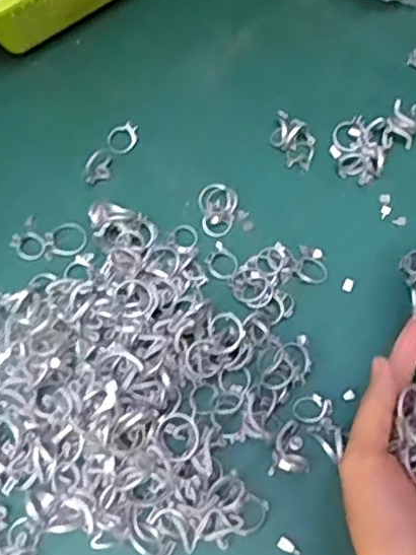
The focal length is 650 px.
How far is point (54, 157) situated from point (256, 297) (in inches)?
7.38

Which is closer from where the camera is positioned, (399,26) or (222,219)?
(222,219)

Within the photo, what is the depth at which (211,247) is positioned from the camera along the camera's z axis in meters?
0.433

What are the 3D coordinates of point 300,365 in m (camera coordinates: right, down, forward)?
(0.056, 0.052, 0.385)

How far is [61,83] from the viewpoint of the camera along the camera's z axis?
502 millimetres

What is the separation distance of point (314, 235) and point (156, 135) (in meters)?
0.140

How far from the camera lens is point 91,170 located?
1.511ft

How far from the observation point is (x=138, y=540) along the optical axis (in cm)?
35.3

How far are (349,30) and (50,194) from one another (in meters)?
0.255

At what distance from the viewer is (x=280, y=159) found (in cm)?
45.5

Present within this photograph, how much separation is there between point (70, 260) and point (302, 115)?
19.0cm

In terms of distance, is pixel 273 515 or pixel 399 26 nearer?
pixel 273 515

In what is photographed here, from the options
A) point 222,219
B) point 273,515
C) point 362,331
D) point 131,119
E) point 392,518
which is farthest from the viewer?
point 131,119

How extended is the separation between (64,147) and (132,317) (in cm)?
15.8

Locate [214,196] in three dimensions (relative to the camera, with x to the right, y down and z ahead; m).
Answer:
(0.006, -0.055, 0.444)

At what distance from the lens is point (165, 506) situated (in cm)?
35.5

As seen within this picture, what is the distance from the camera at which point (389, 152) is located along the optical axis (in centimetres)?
44.5

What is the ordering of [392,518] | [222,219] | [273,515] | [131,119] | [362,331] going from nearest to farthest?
[392,518] < [273,515] < [362,331] < [222,219] < [131,119]

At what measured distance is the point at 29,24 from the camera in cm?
51.2

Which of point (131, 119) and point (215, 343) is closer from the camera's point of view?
point (215, 343)

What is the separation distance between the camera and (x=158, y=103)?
48.6cm

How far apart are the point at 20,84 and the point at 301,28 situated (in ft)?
0.721

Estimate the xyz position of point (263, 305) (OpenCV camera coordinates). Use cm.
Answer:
(3.5, 1.7, 40.6)
